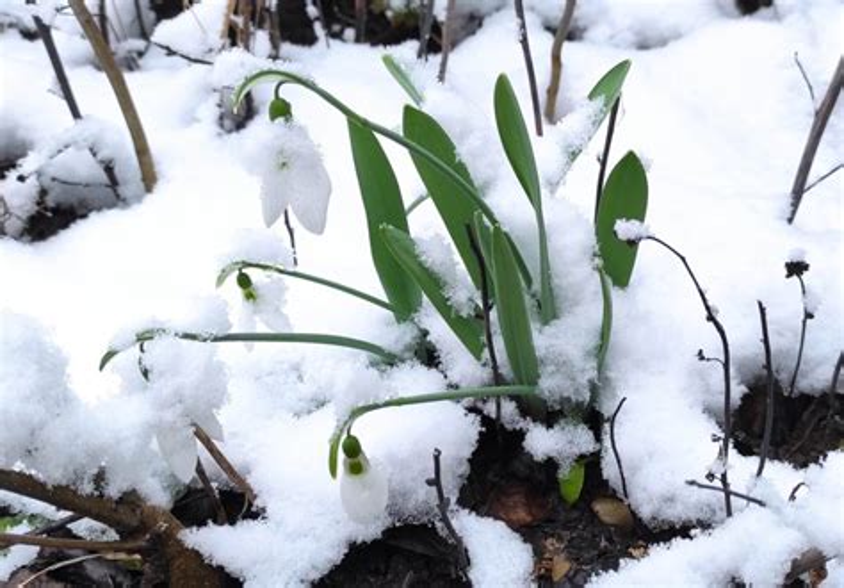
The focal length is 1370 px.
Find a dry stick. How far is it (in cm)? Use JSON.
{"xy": [725, 369], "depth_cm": 30.8}
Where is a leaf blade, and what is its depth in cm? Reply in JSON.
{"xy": [616, 209], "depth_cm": 33.2}
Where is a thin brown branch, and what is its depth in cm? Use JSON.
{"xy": [770, 391], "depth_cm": 30.6}
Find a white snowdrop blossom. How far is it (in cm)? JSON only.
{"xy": [294, 179], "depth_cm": 29.8}
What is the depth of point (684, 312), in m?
0.367
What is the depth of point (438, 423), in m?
0.340
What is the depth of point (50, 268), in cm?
42.0
